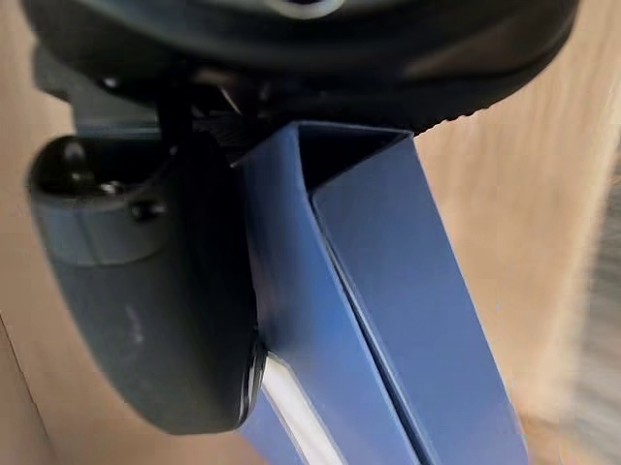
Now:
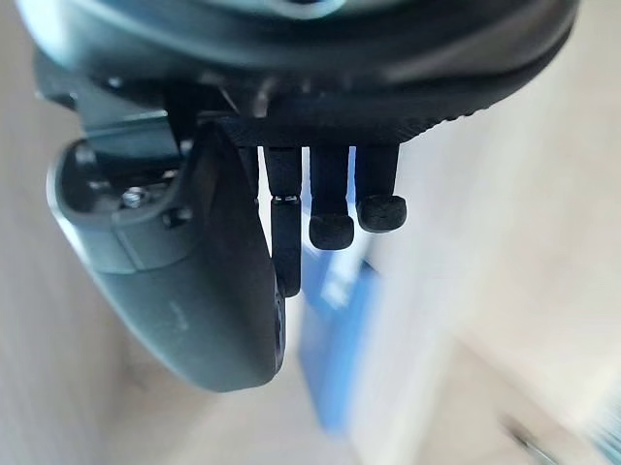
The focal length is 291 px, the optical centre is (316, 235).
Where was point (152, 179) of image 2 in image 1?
on the gripper
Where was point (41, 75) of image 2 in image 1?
on the gripper
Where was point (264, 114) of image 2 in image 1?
on the gripper
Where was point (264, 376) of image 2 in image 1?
on the gripper
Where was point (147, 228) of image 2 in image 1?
on the gripper
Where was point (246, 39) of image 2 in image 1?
on the gripper
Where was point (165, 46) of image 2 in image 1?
on the gripper
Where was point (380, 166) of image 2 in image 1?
moved
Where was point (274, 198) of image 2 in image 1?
moved
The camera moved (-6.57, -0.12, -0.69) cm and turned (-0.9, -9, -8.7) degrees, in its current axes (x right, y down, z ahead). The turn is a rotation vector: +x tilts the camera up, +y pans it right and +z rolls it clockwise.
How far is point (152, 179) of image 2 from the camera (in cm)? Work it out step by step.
In image 1: it moves with the camera, so can't triangulate
Depth: about 5.1 cm
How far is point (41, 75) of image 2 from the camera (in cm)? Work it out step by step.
In image 1: it moves with the camera, so can't triangulate
Depth: about 4.3 cm
